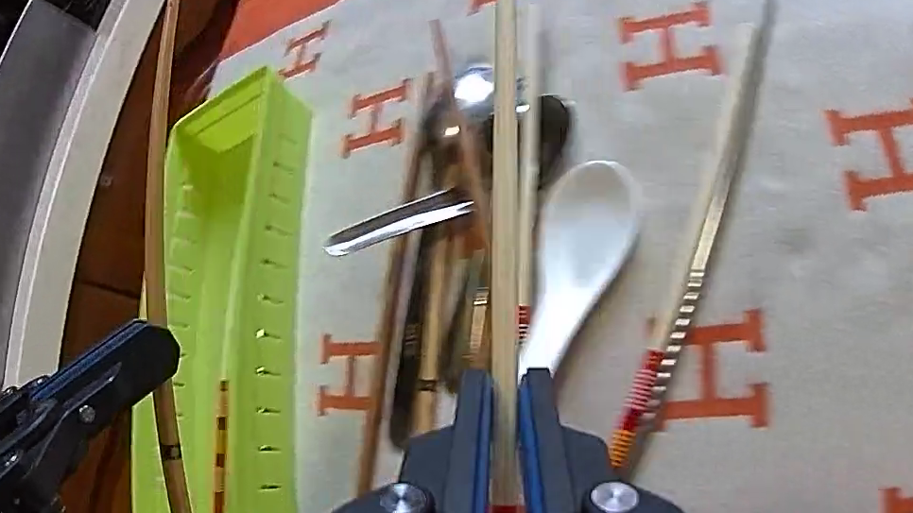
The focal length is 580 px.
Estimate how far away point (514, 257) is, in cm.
13.5
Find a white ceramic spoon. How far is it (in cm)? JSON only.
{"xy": [592, 212], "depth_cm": 24.1}
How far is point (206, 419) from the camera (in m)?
0.324
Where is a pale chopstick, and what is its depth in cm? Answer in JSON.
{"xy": [166, 417], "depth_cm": 16.3}
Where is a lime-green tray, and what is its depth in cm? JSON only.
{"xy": [234, 161], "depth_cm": 39.1}
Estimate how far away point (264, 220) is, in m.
0.303
